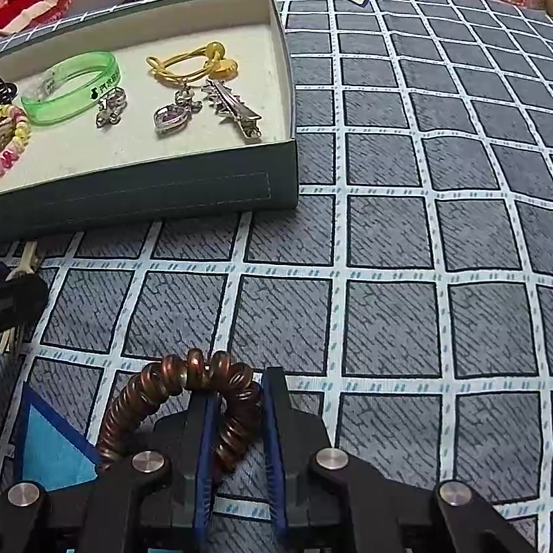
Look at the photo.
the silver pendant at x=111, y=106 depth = 222 millimeters
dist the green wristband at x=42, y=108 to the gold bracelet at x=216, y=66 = 117 millimeters
